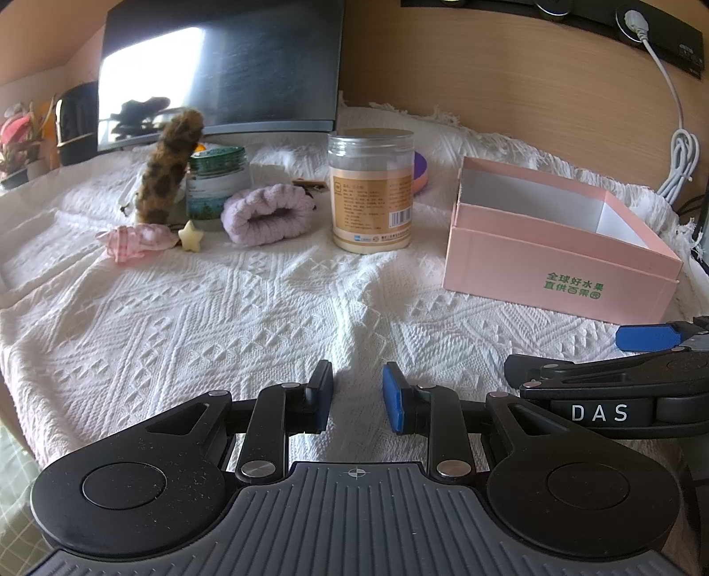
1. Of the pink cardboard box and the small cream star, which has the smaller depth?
The pink cardboard box.
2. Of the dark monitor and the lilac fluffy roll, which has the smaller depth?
The lilac fluffy roll.
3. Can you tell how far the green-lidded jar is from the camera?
Roughly 30.5 centimetres.
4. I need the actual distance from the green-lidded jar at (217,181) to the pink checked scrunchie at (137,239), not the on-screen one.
Roughly 10.1 centimetres.
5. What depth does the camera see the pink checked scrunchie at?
Roughly 27.3 centimetres.
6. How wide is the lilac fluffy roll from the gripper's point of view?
Roughly 5.4 centimetres.
